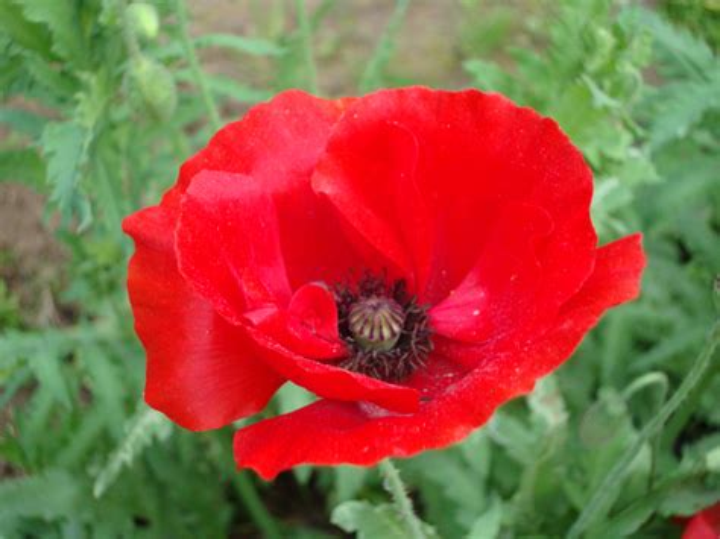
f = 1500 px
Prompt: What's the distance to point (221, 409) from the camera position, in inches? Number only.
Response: 9.7

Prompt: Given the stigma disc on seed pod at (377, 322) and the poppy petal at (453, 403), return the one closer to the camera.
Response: poppy petal

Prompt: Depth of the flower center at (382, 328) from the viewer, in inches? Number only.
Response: 10.4

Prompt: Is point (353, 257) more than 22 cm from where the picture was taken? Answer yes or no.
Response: yes

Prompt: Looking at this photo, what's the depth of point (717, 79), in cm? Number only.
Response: 31.0

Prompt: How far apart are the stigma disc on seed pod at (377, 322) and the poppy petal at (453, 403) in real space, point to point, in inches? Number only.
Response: 1.7

